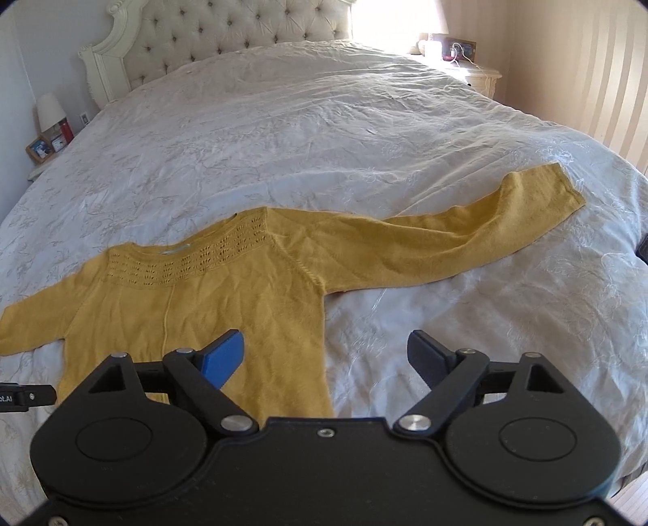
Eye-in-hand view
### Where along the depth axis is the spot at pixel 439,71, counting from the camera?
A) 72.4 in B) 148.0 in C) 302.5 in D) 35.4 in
D

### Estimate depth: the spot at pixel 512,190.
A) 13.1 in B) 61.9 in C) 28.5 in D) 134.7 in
A

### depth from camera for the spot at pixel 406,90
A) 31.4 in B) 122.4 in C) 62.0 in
A

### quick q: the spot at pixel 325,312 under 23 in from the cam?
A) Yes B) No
A

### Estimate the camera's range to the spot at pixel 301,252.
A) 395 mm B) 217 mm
A

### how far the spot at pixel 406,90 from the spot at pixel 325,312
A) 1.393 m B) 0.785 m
B

